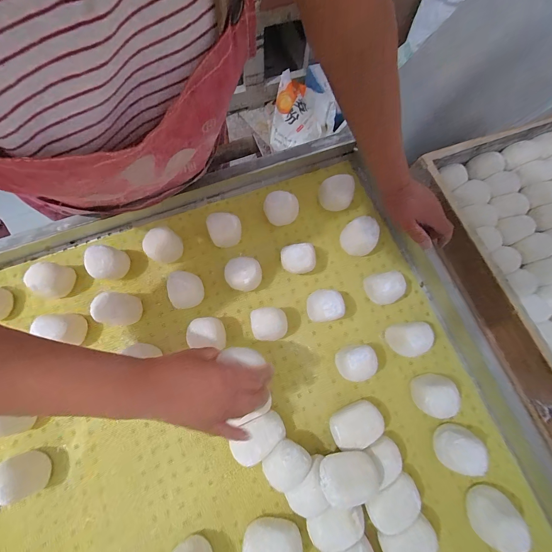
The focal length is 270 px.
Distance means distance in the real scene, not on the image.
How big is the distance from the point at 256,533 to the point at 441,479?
27.8 centimetres

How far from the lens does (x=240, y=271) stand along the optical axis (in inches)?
17.06

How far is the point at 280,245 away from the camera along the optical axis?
1.665 feet

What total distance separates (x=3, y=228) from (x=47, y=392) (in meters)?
0.422

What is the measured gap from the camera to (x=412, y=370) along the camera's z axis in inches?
18.17

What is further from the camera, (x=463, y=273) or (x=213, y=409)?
(x=463, y=273)

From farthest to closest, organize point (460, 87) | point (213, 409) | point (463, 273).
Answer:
point (460, 87) → point (463, 273) → point (213, 409)

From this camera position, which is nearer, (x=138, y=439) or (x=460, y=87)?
(x=138, y=439)

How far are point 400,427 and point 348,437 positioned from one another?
10.4cm

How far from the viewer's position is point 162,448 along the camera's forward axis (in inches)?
16.16

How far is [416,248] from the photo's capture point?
0.467m

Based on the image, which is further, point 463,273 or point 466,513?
point 463,273

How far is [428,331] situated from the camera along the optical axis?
423 mm

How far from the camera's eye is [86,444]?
407 millimetres

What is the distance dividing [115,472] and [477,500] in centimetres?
51.7

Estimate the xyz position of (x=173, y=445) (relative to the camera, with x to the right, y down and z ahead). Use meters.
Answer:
(-0.153, 0.250, 0.411)

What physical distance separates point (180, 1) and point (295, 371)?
44.9 centimetres

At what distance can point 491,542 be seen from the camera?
1.236ft

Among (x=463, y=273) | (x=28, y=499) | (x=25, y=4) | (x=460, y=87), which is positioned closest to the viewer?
(x=25, y=4)

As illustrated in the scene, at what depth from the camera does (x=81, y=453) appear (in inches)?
15.87

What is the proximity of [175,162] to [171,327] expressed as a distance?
26.3 cm

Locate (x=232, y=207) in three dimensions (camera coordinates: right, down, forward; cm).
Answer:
(-8.2, -13.1, 50.8)

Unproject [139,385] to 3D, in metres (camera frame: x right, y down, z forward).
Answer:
(-0.134, 0.107, 0.269)
